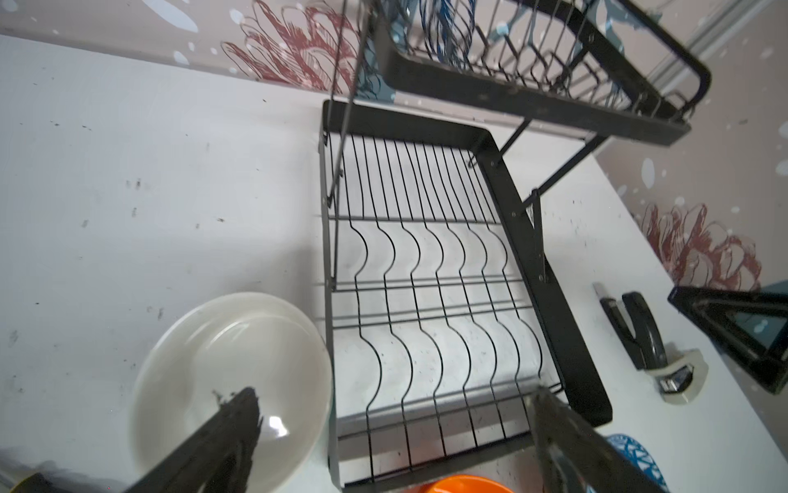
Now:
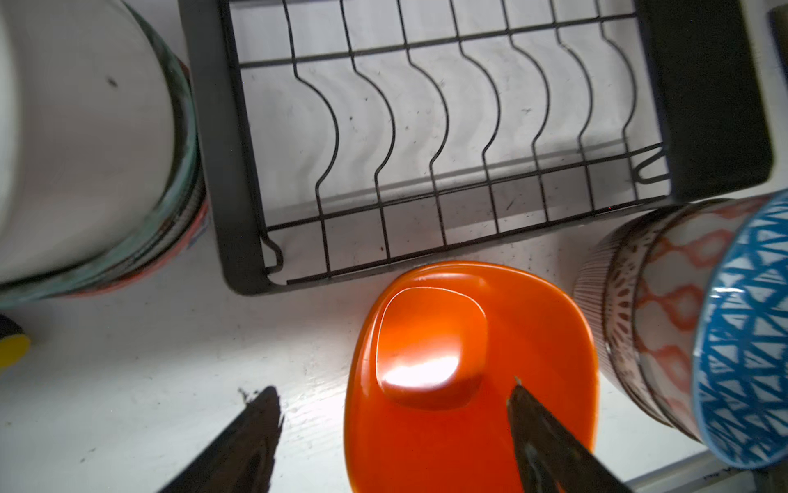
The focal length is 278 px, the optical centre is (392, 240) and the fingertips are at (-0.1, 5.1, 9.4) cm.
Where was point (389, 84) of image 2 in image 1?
[407, 337]
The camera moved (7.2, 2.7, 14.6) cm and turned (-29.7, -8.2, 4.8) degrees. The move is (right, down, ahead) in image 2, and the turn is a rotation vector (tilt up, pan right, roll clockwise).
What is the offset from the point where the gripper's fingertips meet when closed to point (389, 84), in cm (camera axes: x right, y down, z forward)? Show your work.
In image 1: (407, 337)
Lens distortion: small, but non-square pixels can throw off triangulation
Depth by eye: about 18.3 cm
Right of the camera: about -0.2 cm
Down from the camera: about -9.6 cm
Offset = (right, down, depth) - fingertips = (-0.2, -9.6, 18.3) - (-0.1, 5.1, 9.4) = (-0.1, -14.7, 8.9) cm
Between the fingers? no
